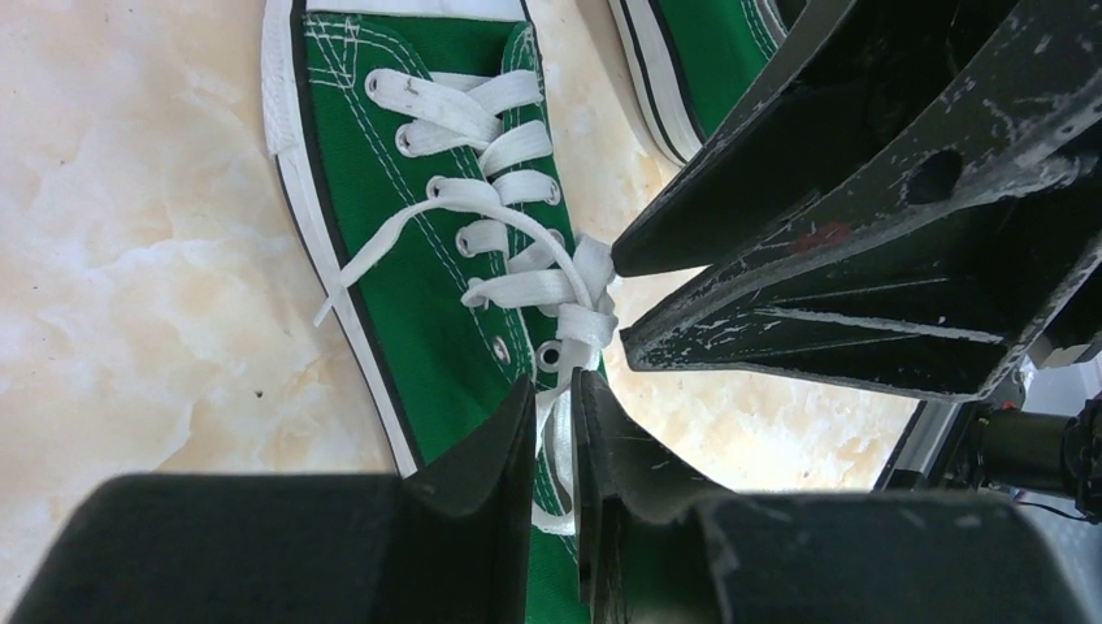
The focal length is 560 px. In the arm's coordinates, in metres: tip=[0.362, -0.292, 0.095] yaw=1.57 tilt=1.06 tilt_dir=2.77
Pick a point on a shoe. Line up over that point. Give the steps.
Shoe: at (464, 282)
Spot straight below the gripper: (553, 384)
Gap right in the image ≈ -0.016 m
Gap up in the image ≈ 0.029 m
Image right, in the arm's axes = (cos(yaw), sin(yaw)) = (cos(1.57), sin(1.57)) = (0.001, 1.000)
Image up, in the arm's axes = (-sin(yaw), cos(yaw)) = (-1.000, 0.001)
Move = gap right × image right + gap up × image up = -0.016 × (0.001, 1.000) + 0.029 × (-1.000, 0.001) = (-0.029, -0.016) m
Target = tip + move = (0.362, -0.292) + (-0.029, -0.016) = (0.333, -0.308) m
Length of the move = √((-0.029)² + (-0.016)²) = 0.033 m
Already lined up (within 0.02 m)? 0.033 ≥ 0.02, so no
